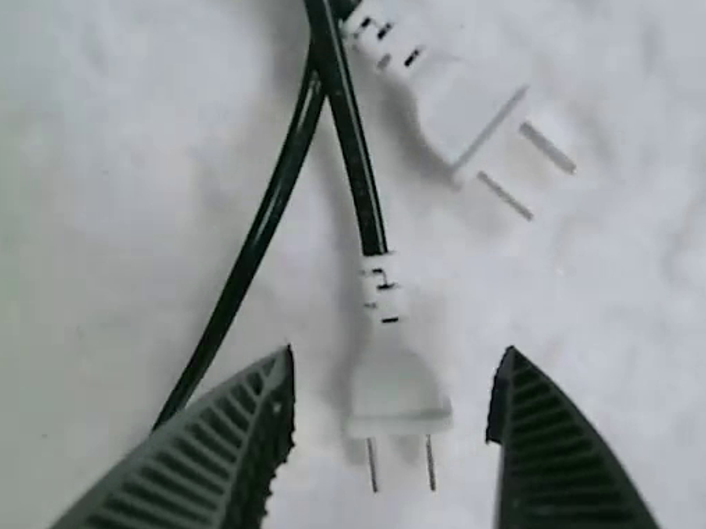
In camera coordinates, the small white two-prong plug @ (398, 401) has a depth of 15cm.
The depth of point (77, 153) is 15cm.
Measured point to point, the small white two-prong plug @ (398, 401) and point (77, 153) are 10cm apart.
Looking through the camera, point (6, 163) is about 15cm away.
